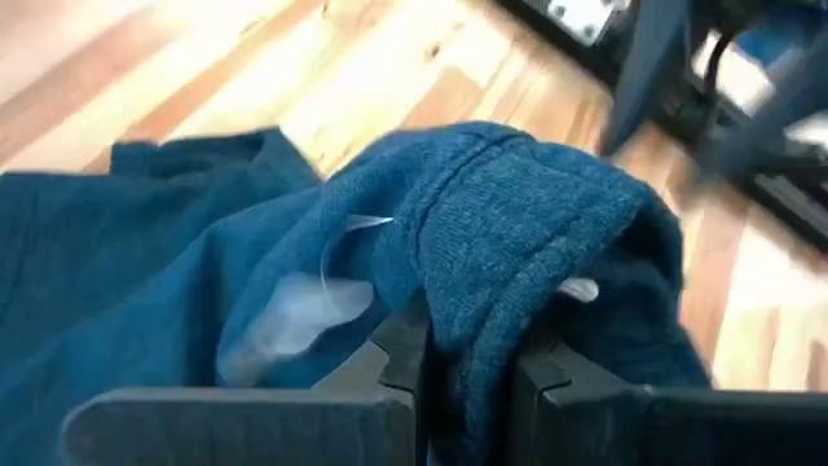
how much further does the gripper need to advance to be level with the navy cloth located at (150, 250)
Still 105 millimetres.
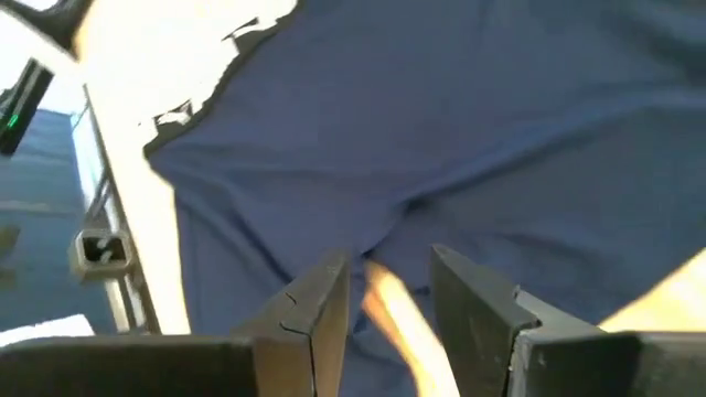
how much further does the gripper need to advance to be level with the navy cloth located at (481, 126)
Still 120 millimetres.
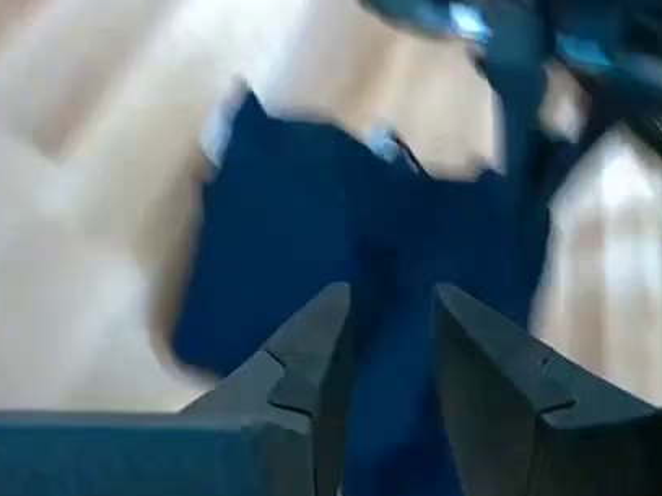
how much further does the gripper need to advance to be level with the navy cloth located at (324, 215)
Still 153 millimetres.
